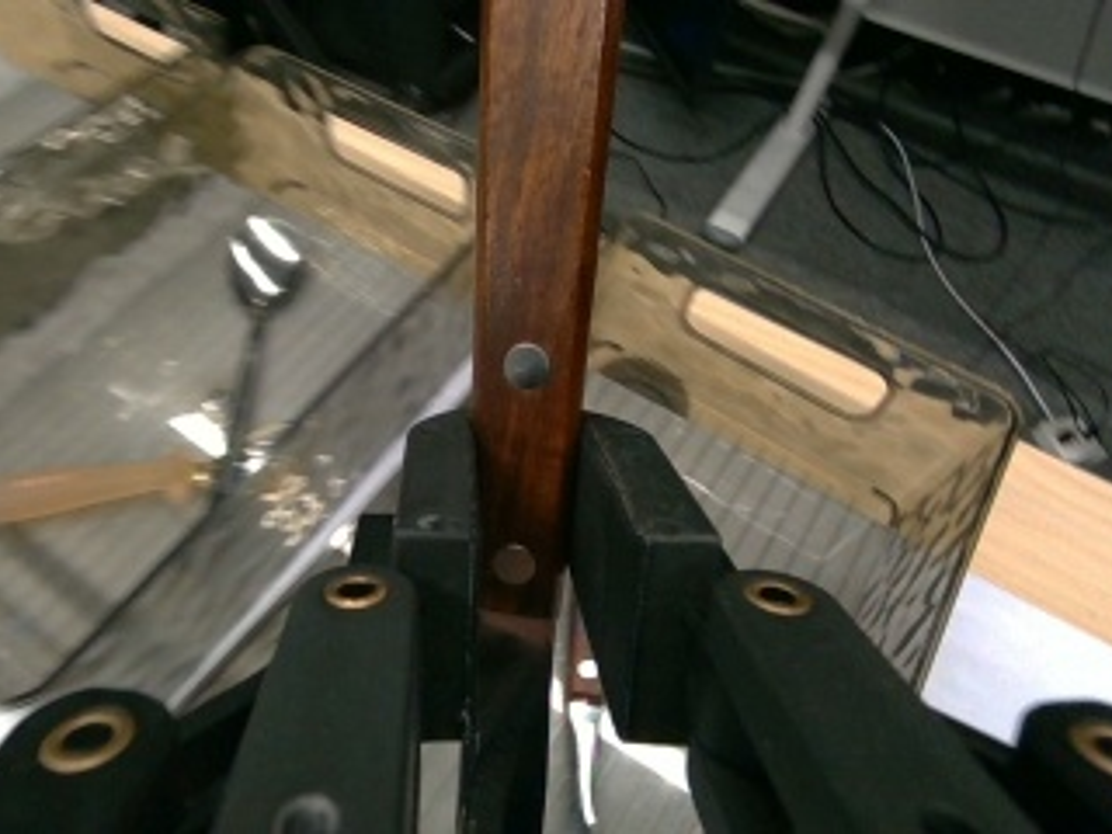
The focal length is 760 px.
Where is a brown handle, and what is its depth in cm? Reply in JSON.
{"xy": [547, 64], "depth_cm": 7.8}
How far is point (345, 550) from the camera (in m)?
0.29
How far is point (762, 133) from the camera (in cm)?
151.6
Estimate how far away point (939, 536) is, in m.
0.25
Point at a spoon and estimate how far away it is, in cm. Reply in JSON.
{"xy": [265, 262], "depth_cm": 37.1}
